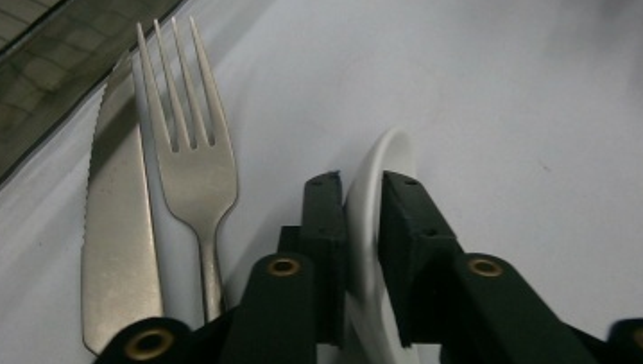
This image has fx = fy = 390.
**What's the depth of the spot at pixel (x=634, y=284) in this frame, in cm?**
11.6 centimetres

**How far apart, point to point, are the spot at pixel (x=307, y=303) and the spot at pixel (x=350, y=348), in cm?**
3.7 centimetres

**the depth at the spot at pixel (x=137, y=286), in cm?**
10.8 centimetres

